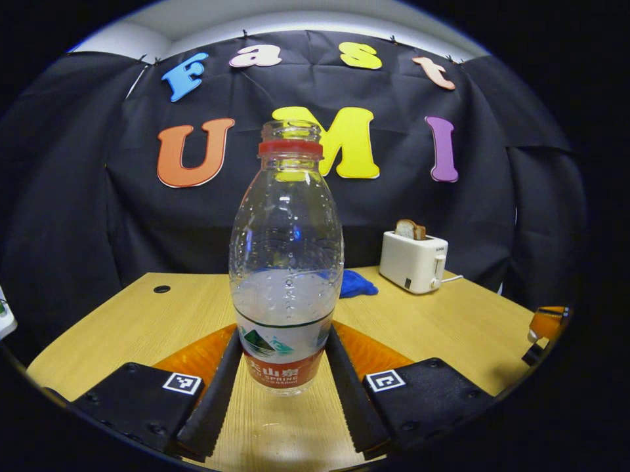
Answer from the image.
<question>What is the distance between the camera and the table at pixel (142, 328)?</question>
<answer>Around 0.271 m.</answer>
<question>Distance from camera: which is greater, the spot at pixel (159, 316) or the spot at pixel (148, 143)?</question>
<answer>The spot at pixel (148, 143).</answer>
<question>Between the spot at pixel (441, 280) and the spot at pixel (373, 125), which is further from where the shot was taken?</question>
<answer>The spot at pixel (373, 125).</answer>
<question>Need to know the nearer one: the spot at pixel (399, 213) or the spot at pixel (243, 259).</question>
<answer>The spot at pixel (243, 259).</answer>
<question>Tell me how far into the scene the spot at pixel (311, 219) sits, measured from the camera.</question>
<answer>Around 0.092 m.</answer>
